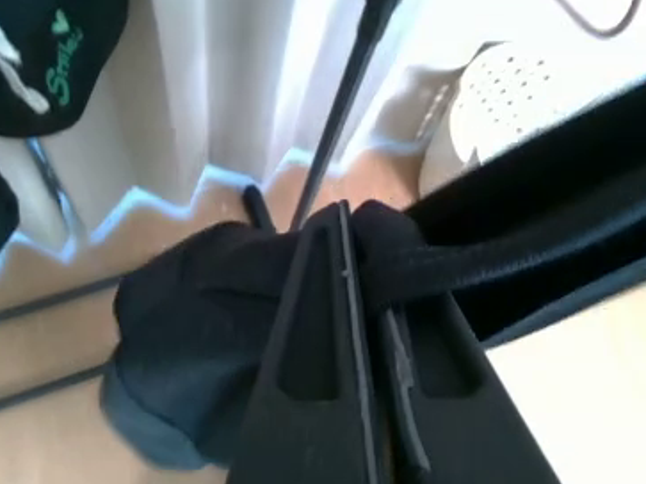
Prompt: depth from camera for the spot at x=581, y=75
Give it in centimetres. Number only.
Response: 124.1

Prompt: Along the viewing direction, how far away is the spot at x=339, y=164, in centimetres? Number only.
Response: 132.2

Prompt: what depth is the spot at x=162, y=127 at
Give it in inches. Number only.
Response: 36.5

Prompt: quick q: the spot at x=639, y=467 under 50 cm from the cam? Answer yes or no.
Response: No.

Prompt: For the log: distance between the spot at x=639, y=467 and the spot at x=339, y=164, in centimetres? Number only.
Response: 91.9

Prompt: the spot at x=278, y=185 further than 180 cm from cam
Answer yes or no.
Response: No.

